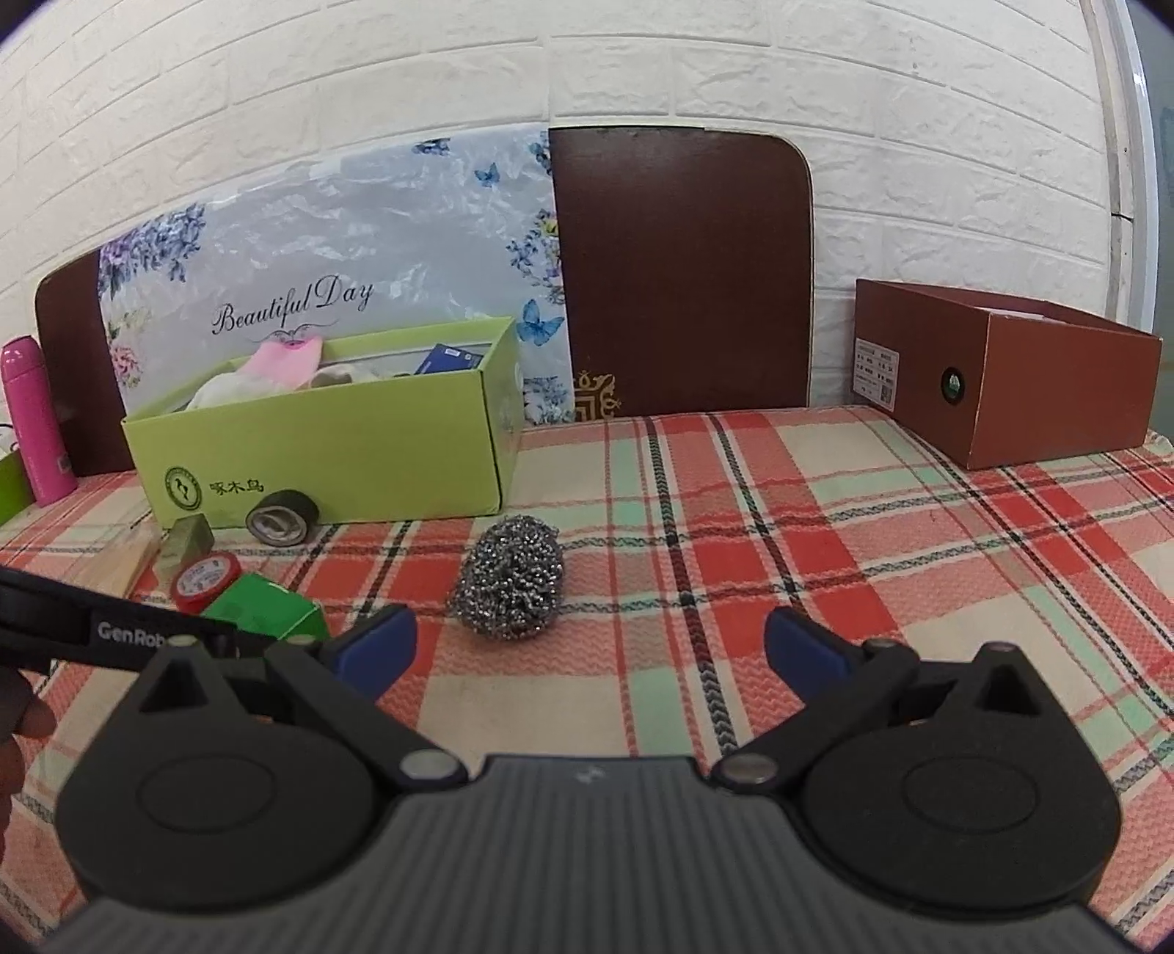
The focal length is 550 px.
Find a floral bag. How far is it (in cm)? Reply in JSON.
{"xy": [329, 241], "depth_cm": 39.0}
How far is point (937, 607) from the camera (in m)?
0.22
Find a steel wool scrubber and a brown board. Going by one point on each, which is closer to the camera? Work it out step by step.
Steel wool scrubber: pixel (510, 583), depth ≈ 22.2 cm
Brown board: pixel (686, 271), depth ≈ 41.7 cm
Depths: 22.2 < 41.7
Answer: steel wool scrubber
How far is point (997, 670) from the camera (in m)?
0.07
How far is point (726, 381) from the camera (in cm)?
45.4
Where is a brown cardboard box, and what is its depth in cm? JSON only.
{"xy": [1028, 381], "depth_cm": 28.6}
